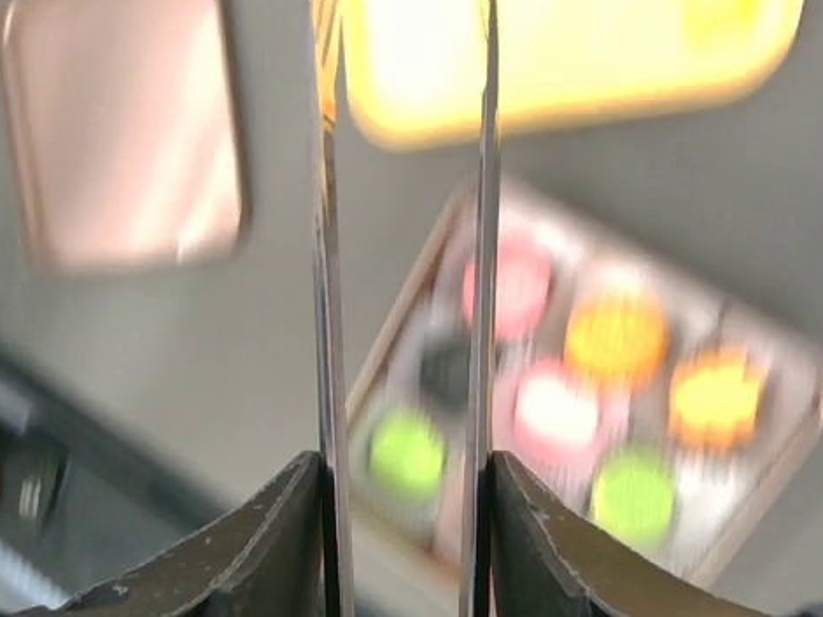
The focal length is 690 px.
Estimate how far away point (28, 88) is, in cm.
46.8
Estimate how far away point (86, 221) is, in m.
0.465
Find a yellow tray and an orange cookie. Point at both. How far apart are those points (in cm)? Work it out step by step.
Yellow tray: at (617, 32), depth: about 33.1 cm
Orange cookie: at (717, 384), depth: about 32.0 cm
Difference in the image plane: about 17.6 cm
Depth difference = 33.1 - 32.0 = 1.1 cm
Straight-line distance = sqrt(difference in the image plane^2 + depth difference^2) = sqrt(17.6^2 + 1.1^2) = 17.6 cm
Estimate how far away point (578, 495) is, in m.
0.345
